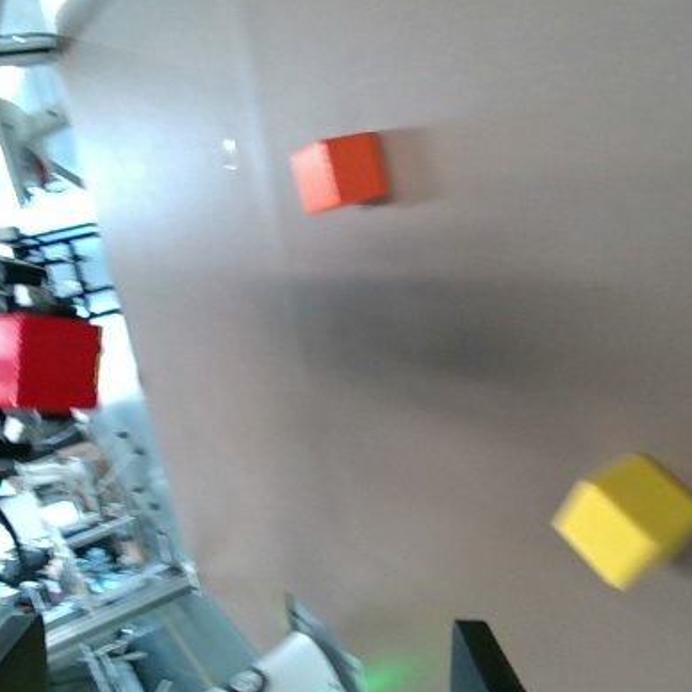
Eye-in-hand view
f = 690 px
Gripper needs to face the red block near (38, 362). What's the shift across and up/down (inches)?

4.4 inches left and 2.0 inches up should do it.

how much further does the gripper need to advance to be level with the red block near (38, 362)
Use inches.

6.6 inches in the pointing direction.

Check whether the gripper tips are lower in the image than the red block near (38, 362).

Yes.

